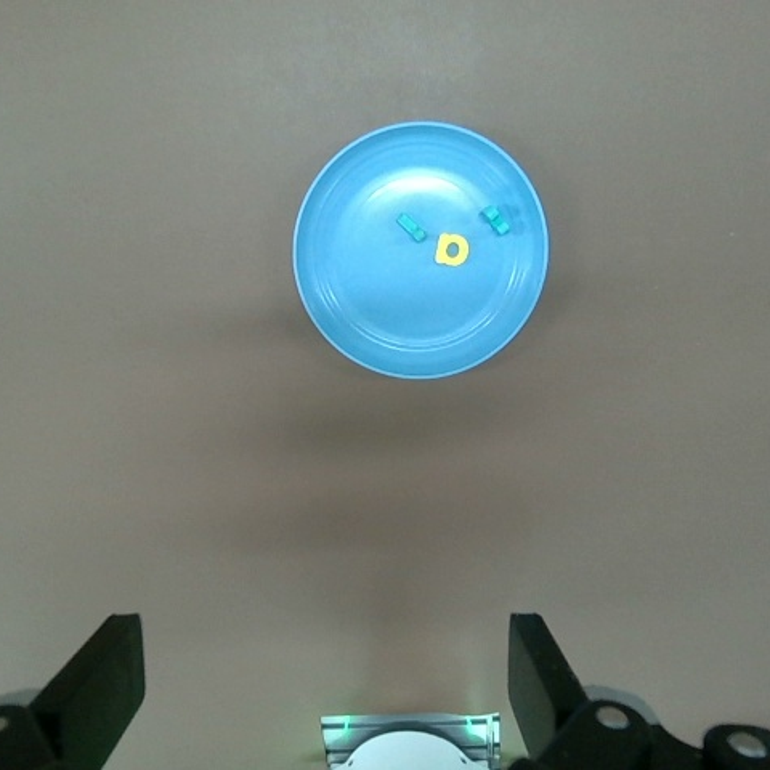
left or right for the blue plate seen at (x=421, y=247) Should be right.
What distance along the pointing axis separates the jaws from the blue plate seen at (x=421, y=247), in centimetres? 35 cm ahead.
